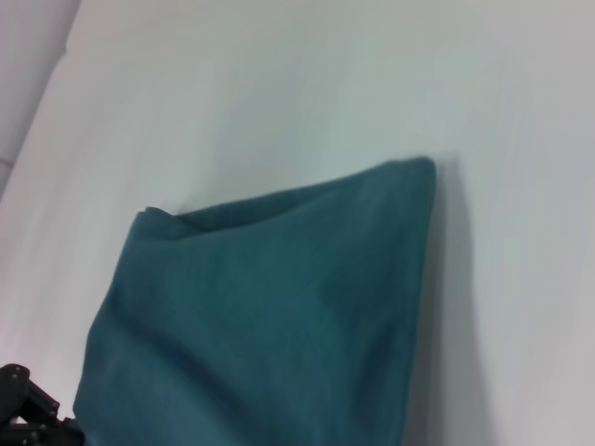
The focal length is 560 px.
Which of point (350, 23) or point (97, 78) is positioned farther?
point (97, 78)

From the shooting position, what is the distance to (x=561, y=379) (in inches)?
9.80

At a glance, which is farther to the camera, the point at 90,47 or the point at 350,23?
the point at 90,47

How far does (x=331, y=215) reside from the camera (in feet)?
1.05

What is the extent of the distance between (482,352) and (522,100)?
0.448ft

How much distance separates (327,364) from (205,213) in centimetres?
19.9

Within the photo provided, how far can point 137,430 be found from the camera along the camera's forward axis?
31.7 cm

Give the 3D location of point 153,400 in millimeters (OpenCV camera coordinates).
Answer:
(-84, 99, 320)

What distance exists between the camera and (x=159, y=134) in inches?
21.67

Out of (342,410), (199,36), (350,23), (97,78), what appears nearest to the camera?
(342,410)

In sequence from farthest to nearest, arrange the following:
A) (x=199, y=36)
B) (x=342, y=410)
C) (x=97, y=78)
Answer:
(x=97, y=78), (x=199, y=36), (x=342, y=410)

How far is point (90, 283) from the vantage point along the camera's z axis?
21.31 inches

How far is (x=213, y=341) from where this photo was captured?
1.052ft

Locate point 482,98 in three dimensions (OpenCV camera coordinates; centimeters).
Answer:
(10.2, -7.2, 32.4)

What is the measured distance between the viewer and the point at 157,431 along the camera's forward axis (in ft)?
1.02

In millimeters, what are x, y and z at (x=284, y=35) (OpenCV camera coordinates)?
(-16, -157, 468)

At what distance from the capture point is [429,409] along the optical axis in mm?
284

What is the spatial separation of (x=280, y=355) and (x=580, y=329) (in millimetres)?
143

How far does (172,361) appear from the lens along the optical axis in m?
0.33

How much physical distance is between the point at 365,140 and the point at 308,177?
0.05 metres

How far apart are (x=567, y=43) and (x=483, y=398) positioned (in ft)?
0.62

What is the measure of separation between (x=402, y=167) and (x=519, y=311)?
3.97 inches
